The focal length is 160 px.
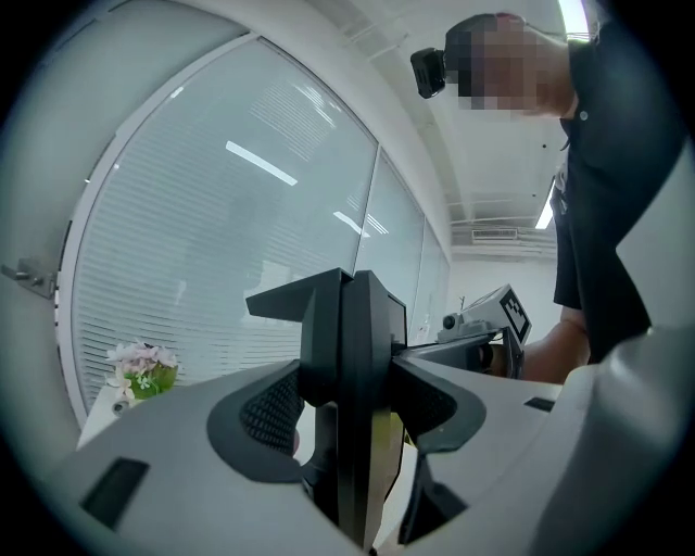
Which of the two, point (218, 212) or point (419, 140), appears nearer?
point (218, 212)

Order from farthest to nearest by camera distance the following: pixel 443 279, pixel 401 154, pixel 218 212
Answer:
pixel 443 279
pixel 401 154
pixel 218 212

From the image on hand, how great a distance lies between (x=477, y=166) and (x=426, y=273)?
188.9cm

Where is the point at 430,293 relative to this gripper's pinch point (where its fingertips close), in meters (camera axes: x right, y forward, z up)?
(1.158, 2.050, -0.139)

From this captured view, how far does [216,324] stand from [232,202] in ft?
1.363

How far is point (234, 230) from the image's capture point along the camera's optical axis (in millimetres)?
478

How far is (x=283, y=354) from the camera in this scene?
25.94 inches

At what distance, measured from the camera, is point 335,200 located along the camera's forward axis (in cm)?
80.0

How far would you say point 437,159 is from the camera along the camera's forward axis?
1.965 metres

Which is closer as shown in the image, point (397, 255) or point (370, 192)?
point (370, 192)

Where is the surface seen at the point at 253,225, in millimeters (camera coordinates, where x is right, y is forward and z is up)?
(-337, 527, 197)

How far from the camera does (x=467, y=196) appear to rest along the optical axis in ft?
7.949

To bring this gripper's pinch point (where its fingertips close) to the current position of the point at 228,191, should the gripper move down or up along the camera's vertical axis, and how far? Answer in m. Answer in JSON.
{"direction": "up", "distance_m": 0.353}

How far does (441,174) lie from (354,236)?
249.1 cm

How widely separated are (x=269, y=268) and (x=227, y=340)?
1.000 feet

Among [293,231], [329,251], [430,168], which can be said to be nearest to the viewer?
[293,231]

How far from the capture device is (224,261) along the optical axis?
1.526 ft

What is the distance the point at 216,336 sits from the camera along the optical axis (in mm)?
455

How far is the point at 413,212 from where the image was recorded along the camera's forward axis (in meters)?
1.572

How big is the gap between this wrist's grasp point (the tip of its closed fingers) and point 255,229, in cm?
59.3

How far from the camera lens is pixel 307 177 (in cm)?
66.9

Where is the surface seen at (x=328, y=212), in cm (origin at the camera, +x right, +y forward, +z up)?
(-9.5, 77.8, 33.8)

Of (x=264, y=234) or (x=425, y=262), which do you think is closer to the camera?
(x=264, y=234)

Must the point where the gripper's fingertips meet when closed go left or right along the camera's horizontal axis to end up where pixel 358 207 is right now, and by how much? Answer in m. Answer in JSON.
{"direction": "right", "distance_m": 0.060}

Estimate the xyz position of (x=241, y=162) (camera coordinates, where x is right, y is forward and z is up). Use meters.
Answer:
(-0.380, 0.453, 0.423)

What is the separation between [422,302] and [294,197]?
185.3 cm

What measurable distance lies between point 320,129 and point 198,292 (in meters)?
0.932
